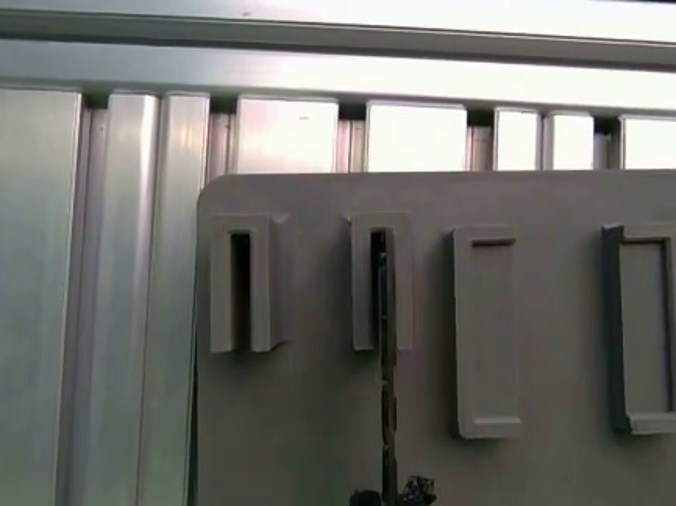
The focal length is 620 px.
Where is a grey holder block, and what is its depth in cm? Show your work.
Position in the image: (648, 339)
Endpoints: (643, 224), (651, 433)
Span in pixels = √((651 - 643)² + (433 - 224)²) = 209 px
True span ≈ 5.8 cm
Depth = focal length · true span / span in pixels = 620 · 5.8 / 209 = 17.2 cm
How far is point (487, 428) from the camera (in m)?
0.17
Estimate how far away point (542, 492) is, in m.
0.18
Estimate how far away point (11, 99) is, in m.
0.19
